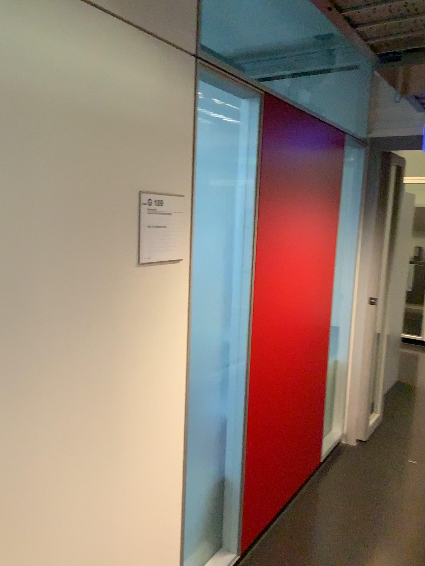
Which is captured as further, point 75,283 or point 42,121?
point 75,283

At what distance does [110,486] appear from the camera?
1.39 m

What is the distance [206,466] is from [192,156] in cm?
124

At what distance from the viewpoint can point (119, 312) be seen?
1.35m

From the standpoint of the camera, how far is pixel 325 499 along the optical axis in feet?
9.05

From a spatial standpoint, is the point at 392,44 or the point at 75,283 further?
the point at 392,44

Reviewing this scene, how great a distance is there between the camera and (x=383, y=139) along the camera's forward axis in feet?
10.2

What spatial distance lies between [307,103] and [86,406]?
2.81m

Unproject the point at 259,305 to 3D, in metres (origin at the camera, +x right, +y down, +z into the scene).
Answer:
(0.21, 0.12, 2.07)

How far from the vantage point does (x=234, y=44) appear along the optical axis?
11.6ft

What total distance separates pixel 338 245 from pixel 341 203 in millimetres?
286

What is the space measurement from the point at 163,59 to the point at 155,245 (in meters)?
0.55

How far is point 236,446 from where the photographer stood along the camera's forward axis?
217 centimetres

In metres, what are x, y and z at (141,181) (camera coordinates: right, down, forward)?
(-0.20, -0.28, 1.36)

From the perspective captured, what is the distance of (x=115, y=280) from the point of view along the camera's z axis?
4.32ft

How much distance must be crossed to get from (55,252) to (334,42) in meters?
2.80

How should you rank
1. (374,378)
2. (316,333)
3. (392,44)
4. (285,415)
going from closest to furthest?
1. (392,44)
2. (285,415)
3. (316,333)
4. (374,378)

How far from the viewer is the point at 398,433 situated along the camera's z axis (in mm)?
3656

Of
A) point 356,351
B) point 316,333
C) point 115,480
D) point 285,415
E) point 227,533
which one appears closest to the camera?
point 115,480

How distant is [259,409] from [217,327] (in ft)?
1.47

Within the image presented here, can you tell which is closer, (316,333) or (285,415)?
(285,415)

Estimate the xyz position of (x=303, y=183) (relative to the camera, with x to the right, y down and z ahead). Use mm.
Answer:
(459, -468, 2363)

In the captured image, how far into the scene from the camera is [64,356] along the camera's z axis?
1194 millimetres
